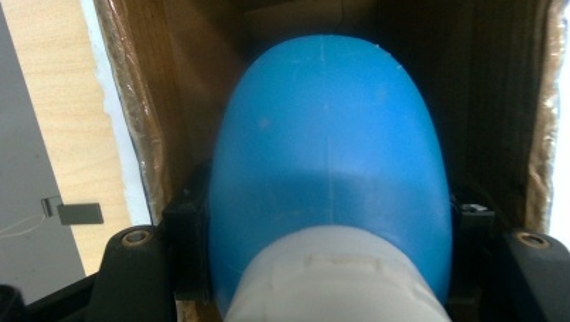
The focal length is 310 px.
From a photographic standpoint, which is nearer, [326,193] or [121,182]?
[326,193]

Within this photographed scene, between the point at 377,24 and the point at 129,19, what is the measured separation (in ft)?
0.578

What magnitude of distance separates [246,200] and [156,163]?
0.029m

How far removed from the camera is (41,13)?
25.0cm

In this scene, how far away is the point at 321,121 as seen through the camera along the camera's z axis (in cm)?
6.8

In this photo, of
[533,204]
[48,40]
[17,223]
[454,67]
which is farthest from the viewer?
[17,223]

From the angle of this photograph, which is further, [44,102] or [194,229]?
[44,102]

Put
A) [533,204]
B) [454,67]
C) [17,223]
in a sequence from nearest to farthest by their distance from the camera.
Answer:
[533,204] → [454,67] → [17,223]

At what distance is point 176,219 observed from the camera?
0.230 feet

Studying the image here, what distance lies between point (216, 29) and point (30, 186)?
3.998 feet

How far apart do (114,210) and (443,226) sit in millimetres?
301

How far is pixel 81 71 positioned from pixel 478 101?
291mm

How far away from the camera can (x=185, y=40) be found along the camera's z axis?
106 millimetres

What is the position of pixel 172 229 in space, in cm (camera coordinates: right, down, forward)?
(-2.6, 1.6, 7.1)

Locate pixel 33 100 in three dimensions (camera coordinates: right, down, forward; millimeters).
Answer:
(-227, -55, 273)

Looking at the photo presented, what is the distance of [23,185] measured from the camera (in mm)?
1027

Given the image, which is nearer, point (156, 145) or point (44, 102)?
point (156, 145)

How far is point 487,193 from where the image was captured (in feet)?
0.247

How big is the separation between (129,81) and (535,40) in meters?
0.092

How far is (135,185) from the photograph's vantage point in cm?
27.0

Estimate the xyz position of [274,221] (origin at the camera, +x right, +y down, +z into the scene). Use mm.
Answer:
(-2, 13, 67)

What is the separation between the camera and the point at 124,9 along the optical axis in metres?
0.073

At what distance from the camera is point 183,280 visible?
75 mm
